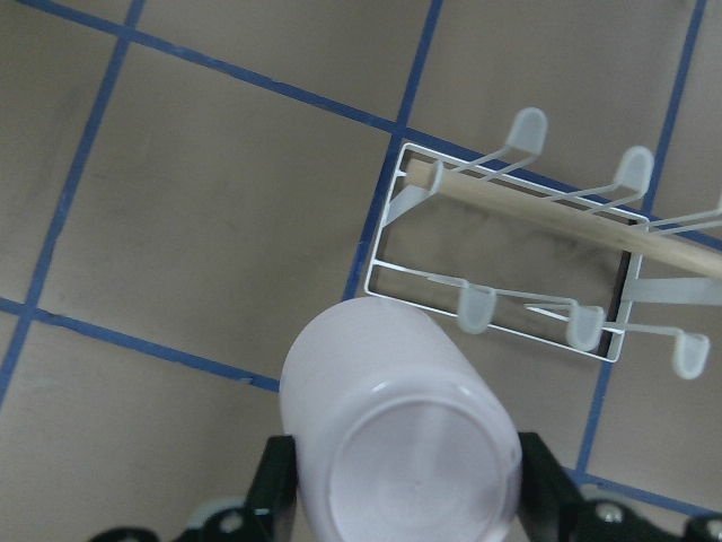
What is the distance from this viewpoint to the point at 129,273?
42.3 centimetres

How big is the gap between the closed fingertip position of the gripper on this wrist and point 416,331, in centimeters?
3.9

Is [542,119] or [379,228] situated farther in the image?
[379,228]

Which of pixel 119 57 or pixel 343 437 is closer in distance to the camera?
pixel 343 437

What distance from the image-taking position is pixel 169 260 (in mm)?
427

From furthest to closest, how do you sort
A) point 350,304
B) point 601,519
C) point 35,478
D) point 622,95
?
point 622,95, point 35,478, point 350,304, point 601,519

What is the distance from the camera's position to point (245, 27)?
0.440 meters

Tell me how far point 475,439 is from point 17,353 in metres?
0.412

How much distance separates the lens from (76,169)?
1.383 ft

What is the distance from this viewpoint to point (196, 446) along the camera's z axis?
42.4 centimetres

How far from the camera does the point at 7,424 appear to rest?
1.344 ft

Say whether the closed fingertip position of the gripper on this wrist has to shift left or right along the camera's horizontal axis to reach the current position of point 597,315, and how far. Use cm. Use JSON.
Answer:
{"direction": "right", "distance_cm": 12.3}

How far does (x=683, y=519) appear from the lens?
465 millimetres

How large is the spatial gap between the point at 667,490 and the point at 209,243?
17.88 inches

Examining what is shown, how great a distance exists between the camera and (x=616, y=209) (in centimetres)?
46.8

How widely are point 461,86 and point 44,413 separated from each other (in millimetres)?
437

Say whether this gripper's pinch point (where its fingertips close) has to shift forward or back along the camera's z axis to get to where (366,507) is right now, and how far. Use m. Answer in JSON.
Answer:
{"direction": "back", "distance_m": 0.030}

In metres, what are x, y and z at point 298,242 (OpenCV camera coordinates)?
(-0.054, -0.024, 0.438)

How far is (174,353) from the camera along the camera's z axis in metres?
0.425

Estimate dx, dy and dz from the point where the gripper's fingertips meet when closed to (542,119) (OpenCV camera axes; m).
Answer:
(0.090, -0.144, 0.138)

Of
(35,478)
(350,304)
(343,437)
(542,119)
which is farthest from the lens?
(35,478)

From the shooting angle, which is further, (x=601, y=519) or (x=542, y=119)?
(x=542, y=119)

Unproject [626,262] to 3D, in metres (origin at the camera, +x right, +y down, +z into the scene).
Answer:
(0.235, -0.008, 0.468)

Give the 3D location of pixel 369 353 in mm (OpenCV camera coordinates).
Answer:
(2, 23, 146)

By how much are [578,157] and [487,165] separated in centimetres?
8.4

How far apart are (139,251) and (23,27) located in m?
0.204

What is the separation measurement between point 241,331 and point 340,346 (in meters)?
0.287
